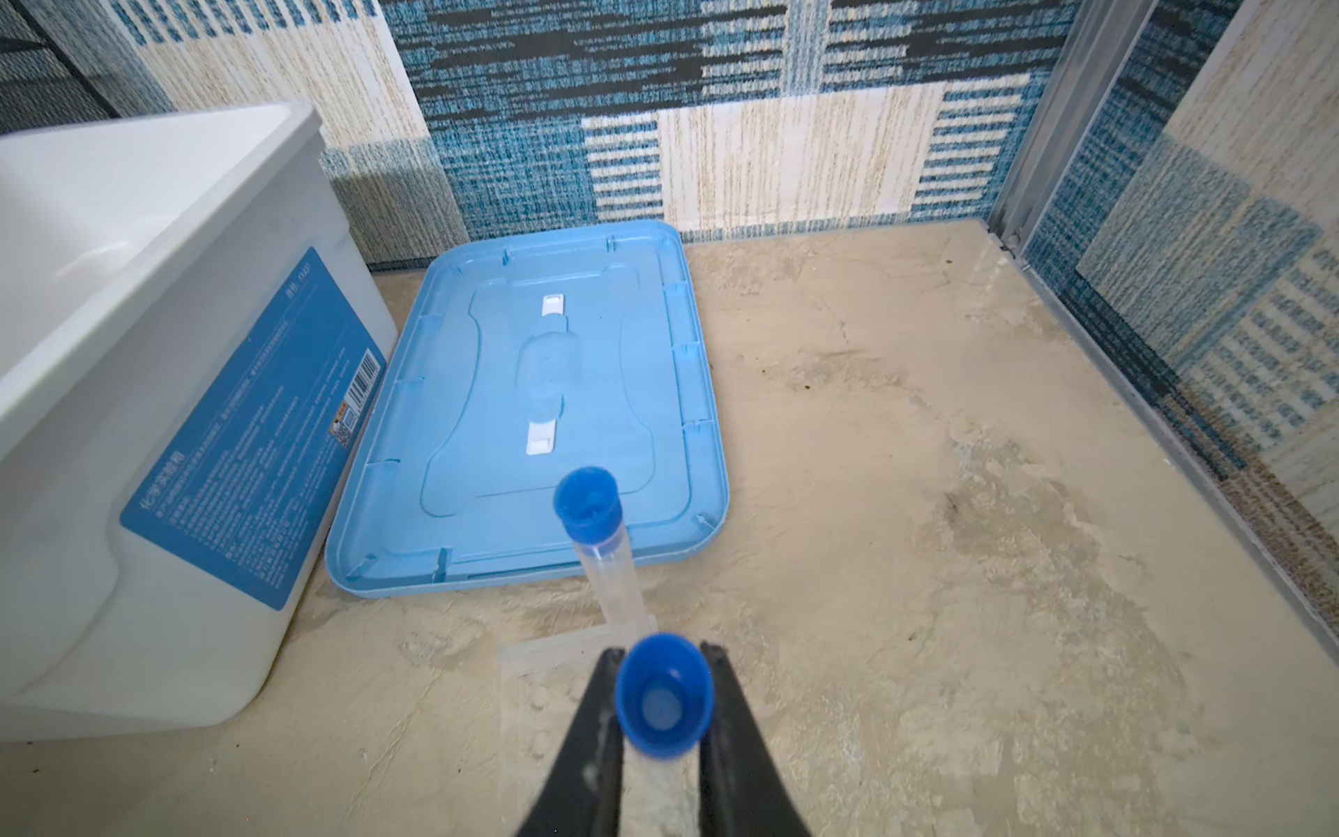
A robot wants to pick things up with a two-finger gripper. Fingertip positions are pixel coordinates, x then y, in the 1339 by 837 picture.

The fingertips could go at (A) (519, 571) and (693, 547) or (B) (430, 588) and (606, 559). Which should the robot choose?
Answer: A

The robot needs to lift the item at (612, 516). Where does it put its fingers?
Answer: [[544, 583], [666, 525]]

